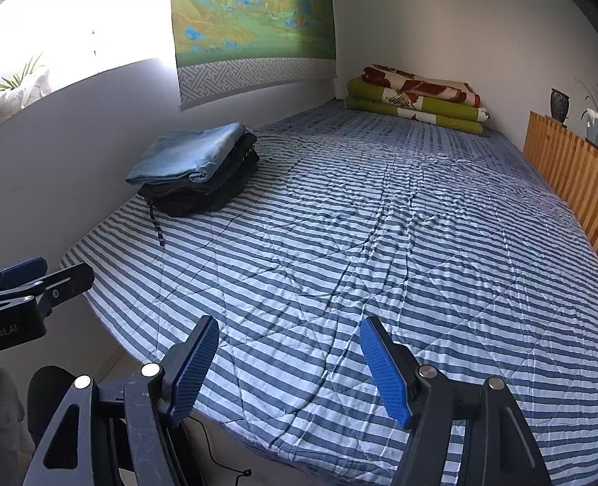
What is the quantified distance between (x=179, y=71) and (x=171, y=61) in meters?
0.06

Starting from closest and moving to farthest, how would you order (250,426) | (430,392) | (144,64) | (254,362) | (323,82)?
(430,392) → (250,426) → (254,362) → (144,64) → (323,82)

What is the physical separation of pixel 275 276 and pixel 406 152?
67.9 centimetres

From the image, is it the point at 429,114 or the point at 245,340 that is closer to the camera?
the point at 245,340

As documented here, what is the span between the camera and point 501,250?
0.38 metres

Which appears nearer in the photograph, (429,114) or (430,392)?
(430,392)

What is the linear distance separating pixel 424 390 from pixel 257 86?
123.2 centimetres

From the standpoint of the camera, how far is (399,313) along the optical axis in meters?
0.32

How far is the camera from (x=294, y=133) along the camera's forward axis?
104.7cm

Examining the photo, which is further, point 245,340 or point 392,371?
point 245,340

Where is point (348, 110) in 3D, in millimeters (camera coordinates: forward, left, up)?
(1389, -307, 807)

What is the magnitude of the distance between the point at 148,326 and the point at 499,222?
0.72 metres

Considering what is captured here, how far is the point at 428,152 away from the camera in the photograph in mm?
814

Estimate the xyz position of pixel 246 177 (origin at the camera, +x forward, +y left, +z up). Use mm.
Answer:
(679, 144, 184)

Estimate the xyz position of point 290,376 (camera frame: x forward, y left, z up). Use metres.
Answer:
(0.263, 0.009, -0.152)

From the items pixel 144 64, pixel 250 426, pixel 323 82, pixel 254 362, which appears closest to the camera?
pixel 250 426

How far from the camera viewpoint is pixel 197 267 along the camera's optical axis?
43.4 centimetres

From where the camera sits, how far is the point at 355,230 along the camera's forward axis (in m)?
0.48

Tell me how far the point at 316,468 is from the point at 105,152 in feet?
2.86

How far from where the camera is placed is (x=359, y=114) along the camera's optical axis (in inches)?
51.56

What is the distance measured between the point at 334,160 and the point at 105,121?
0.72 meters

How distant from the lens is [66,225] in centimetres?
51.2

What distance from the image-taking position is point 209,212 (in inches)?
23.28
